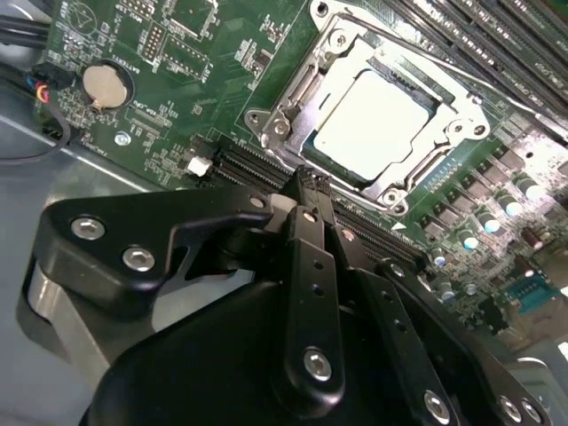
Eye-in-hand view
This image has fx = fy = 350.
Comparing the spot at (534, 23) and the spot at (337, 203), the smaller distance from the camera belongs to the spot at (534, 23).
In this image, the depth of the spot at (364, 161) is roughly 17.4 centimeters.
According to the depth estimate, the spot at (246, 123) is 17.3 centimeters from the camera.
